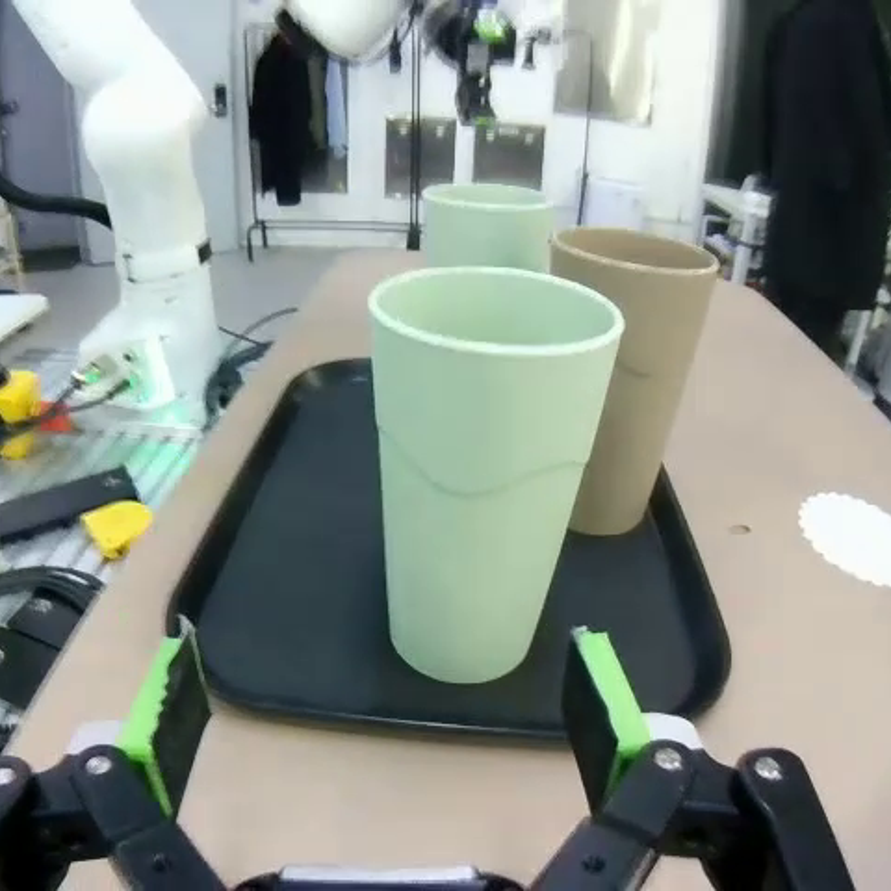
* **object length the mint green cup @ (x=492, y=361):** 0.17m
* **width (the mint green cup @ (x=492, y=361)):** 0.07m
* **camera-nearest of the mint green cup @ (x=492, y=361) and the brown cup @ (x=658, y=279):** the mint green cup
